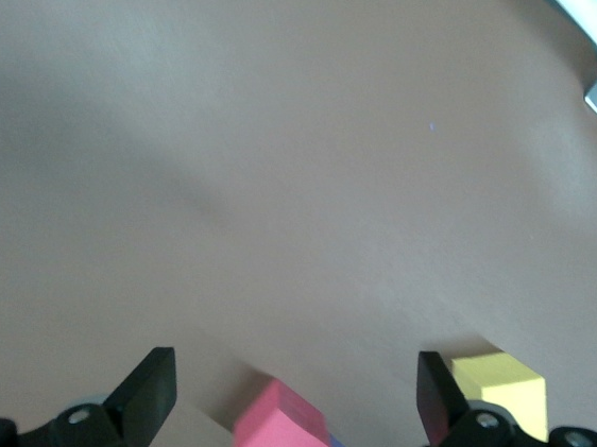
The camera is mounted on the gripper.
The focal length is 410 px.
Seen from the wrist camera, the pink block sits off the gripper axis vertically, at 0.13m down.
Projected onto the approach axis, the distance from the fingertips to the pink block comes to 0.16m.
